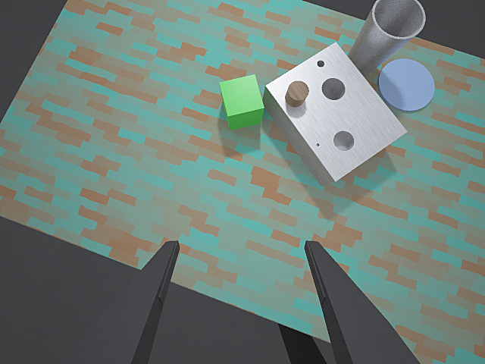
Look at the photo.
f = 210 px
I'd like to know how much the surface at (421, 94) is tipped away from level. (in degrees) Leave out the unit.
0

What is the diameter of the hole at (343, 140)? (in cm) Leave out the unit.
3.0

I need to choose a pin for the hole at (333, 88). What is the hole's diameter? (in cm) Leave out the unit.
3.5

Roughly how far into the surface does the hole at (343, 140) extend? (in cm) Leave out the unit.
1.8

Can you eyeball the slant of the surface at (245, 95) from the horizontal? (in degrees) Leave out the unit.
0

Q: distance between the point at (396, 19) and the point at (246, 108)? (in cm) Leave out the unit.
25.4

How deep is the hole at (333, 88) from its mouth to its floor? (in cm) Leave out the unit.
3.0

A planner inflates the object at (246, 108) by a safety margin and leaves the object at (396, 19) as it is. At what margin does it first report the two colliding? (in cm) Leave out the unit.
16.3

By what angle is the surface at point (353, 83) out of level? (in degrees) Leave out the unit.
0

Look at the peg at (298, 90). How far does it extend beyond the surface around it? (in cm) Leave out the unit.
1.9

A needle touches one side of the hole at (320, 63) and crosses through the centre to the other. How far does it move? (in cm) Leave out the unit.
1.1

